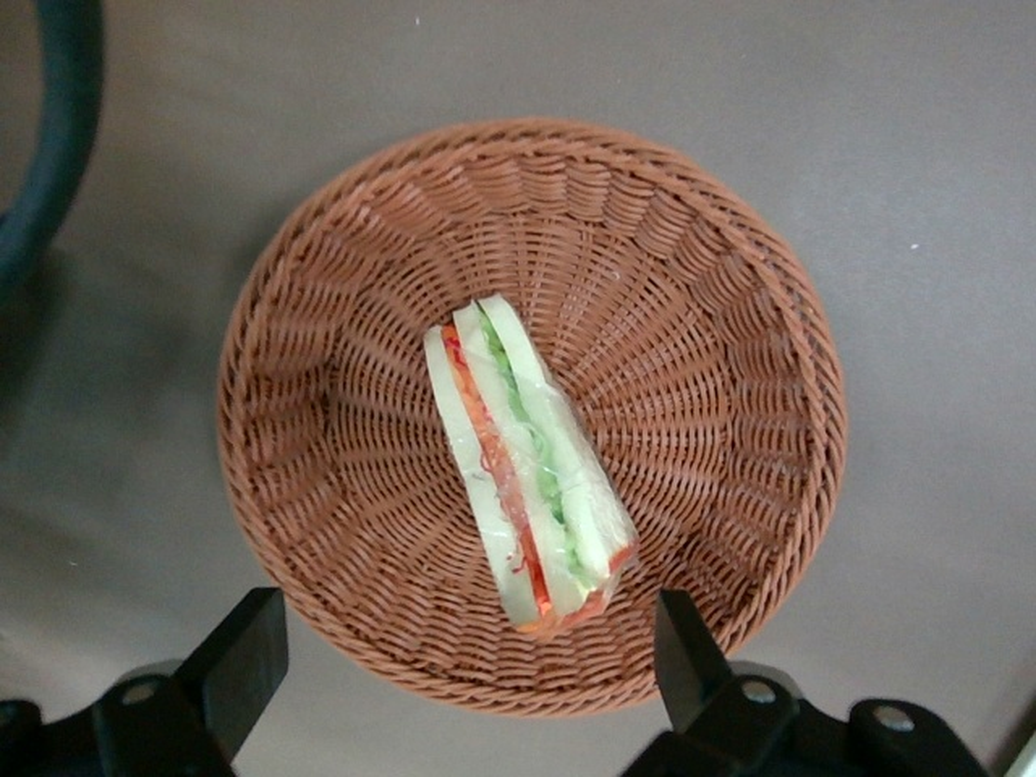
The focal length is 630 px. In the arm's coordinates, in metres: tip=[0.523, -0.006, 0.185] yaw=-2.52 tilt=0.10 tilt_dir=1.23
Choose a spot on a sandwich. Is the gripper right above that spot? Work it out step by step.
Sandwich: at (523, 468)
Going straight down, the gripper lands at: (508, 478)
Error right in the picture ≈ 0.006 m
Error up in the picture ≈ 0.003 m
Picture right, in the arm's axes = (cos(yaw), sin(yaw)) = (cos(-2.52), sin(-2.52)) = (-0.813, -0.582)
Picture up, in the arm's axes = (-sin(yaw), cos(yaw)) = (0.582, -0.813)
Move = error right * picture right + error up * picture up = 0.006 * (-0.813, -0.582) + 0.003 * (0.582, -0.813) = (-0.003, -0.006) m
Target = tip + move = (0.523, -0.006) + (-0.003, -0.006) = (0.520, -0.012) m
Distance to move = sqrt((-0.003)^2 + (-0.006)^2) = 0.007 m
Lined up (within 0.02 m)? 0.007 < 0.02, so yes
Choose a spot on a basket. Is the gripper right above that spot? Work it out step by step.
Basket: at (340, 324)
Going straight down, the gripper lands at: (508, 478)
Error right in the picture ≈ -0.095 m
Error up in the picture ≈ 0.052 m
Picture right, in the arm's axes = (cos(yaw), sin(yaw)) = (cos(-2.52), sin(-2.52)) = (-0.813, -0.582)
Picture up, in the arm's axes = (-sin(yaw), cos(yaw)) = (0.582, -0.813)
Move = error right * picture right + error up * picture up = -0.095 * (-0.813, -0.582) + 0.052 * (0.582, -0.813) = (0.107, 0.013) m
Target = tip + move = (0.523, -0.006) + (0.107, 0.013) = (0.630, 0.007) m
Distance to move = sqrt(0.107^2 + 0.013^2) = 0.108 m
Lined up (within 0.02 m)? 0.108 >= 0.02, so no
